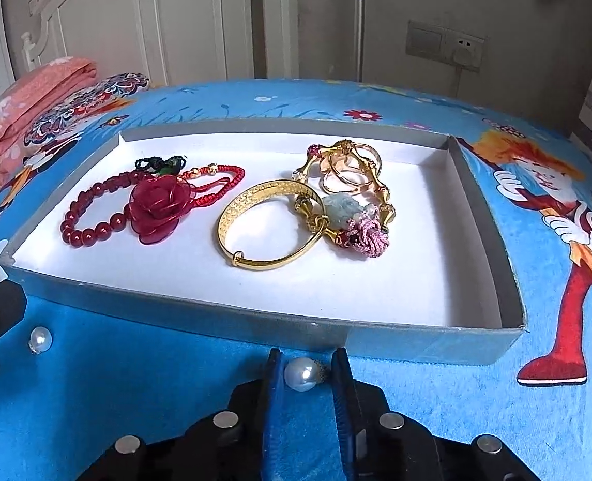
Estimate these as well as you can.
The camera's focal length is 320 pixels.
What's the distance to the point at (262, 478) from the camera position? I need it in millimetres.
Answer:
I'd say 58 mm.
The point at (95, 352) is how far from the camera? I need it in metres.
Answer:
Approximately 0.130 m.
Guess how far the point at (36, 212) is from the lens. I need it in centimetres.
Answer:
Approximately 17.4 cm.
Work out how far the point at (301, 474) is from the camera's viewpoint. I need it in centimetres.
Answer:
The camera is 9.2 cm from the point at (301, 474).
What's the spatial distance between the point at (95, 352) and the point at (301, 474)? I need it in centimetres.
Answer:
The distance is about 11.4 cm.
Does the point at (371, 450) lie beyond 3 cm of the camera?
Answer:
yes
